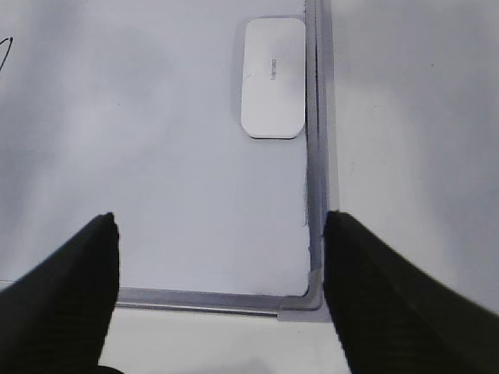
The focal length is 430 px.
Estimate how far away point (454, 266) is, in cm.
37.6
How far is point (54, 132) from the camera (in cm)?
46.3
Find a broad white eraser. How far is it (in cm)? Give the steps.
Location: (274, 75)
Opposite edges: (243, 77), (304, 79)
Size in pixels = √((304 - 243)² + (79 - 77)²) = 61 px
Physical size ≈ 6.2 cm
Distance = focal length · physical size / size in pixels = 430 · 6.2 / 61 = 43.7 cm
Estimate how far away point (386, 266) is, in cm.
8.8
